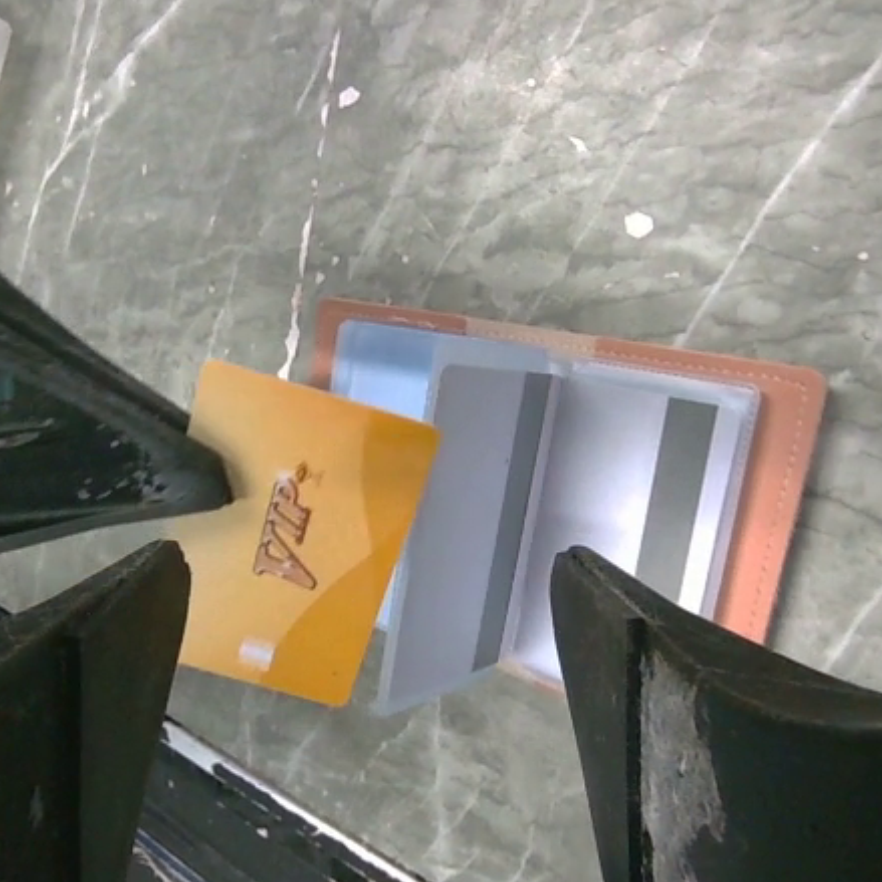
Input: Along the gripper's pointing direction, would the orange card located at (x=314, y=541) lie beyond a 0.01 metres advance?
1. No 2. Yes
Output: 2. Yes
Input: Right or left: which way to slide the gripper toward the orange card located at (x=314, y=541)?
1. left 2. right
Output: 1. left
